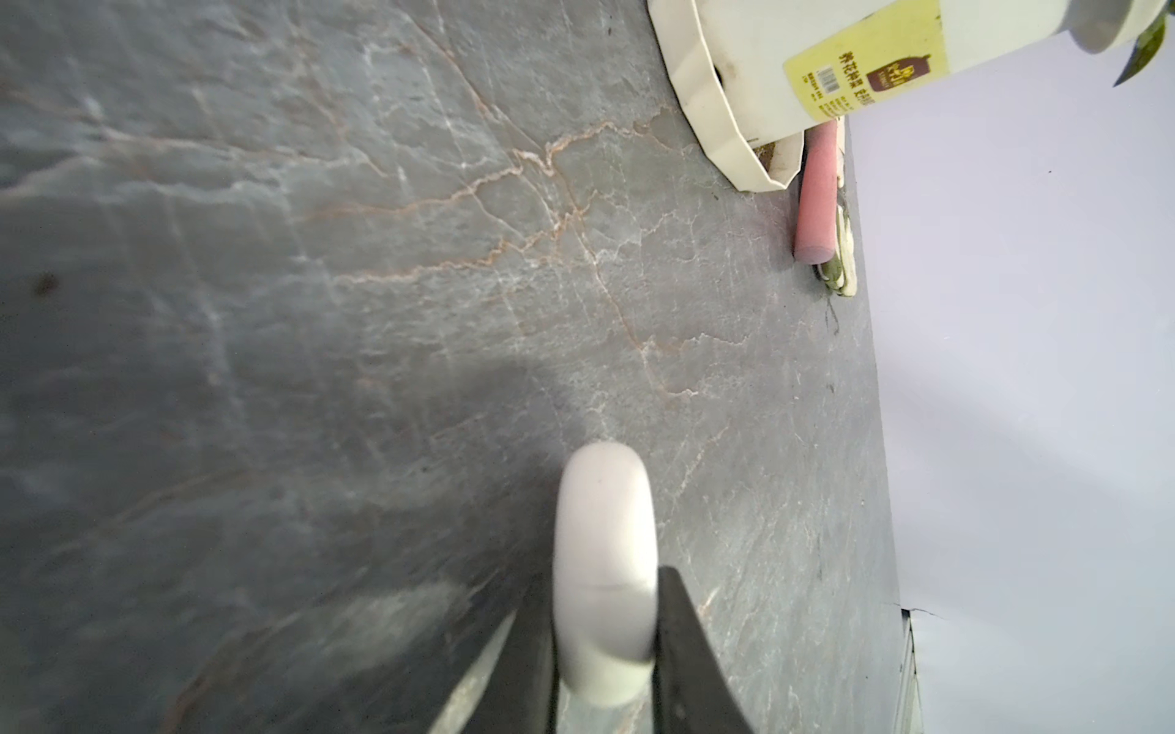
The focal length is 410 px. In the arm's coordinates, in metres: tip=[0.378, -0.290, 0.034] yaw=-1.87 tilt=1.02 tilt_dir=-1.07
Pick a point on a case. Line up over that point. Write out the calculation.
Case: pixel (604, 558)
Spot straight below the gripper: (540, 579)
Offset right in the image ≈ -0.015 m (measured in the arm's xy plane; from this camera angle, the point appears right of the landing spot)
Offset up in the image ≈ 0.012 m
Image right, in the arm's axes = (cos(yaw), sin(yaw)) = (cos(-1.87), sin(-1.87)) = (-0.295, -0.956)
Image up, in the arm's axes = (-sin(yaw), cos(yaw)) = (0.956, -0.295)
Move = offset right * image right + offset up * image up = -0.015 * (-0.295, -0.956) + 0.012 * (0.956, -0.295) = (0.016, 0.011) m
Target = tip + move = (0.378, -0.290) + (0.016, 0.011) = (0.394, -0.279) m
Length of the move = sqrt(0.016^2 + 0.011^2) = 0.019 m
Lined up before the move (within 0.02 m)? 0.019 < 0.02, so yes
